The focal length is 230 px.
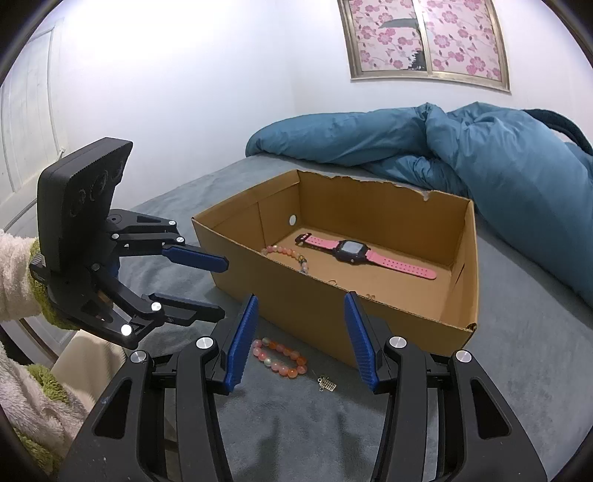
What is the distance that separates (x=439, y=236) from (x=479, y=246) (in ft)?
0.45

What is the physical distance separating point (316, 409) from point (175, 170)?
4.973 feet

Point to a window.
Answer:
[426, 37]

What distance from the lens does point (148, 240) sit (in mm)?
166

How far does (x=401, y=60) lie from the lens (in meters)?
1.32

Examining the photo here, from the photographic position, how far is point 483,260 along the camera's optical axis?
306 millimetres

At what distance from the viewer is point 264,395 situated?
18.4cm

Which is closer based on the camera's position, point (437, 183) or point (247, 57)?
point (437, 183)

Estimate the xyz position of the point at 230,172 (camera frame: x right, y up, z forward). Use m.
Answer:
(-0.298, 0.282, 0.855)

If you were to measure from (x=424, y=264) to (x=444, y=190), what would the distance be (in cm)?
33.6

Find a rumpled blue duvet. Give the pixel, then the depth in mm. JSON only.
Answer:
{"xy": [481, 148], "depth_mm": 304}

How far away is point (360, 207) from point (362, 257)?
83 millimetres

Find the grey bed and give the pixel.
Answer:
(519,370)

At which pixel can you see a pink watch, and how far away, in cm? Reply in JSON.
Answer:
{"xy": [350, 252], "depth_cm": 33.4}

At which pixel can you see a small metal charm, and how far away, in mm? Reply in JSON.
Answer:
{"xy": [326, 384], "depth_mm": 190}

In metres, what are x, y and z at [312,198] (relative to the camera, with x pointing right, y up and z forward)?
(0.014, 0.079, 0.404)

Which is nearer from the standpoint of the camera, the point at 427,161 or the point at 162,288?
the point at 162,288

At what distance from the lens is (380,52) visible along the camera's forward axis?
1.36 metres

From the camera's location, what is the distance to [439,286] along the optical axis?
0.28 m

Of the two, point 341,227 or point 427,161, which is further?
point 427,161

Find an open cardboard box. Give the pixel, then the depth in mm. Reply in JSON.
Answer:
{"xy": [460, 304], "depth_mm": 157}

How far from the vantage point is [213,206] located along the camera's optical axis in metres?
0.28

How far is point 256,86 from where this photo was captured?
149.0 cm
